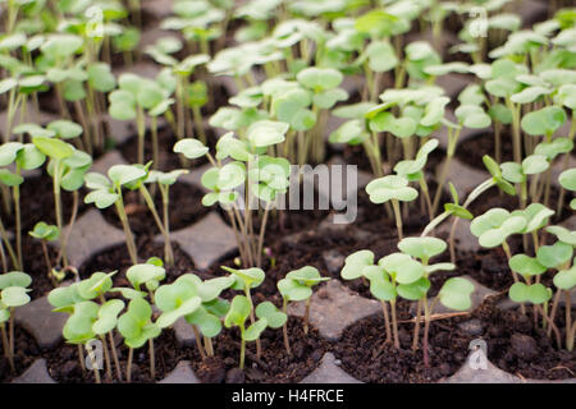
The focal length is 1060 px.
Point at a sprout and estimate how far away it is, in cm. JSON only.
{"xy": [237, 175], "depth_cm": 38.9}
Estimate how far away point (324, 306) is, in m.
0.417
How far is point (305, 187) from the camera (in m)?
0.481
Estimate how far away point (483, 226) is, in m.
0.373
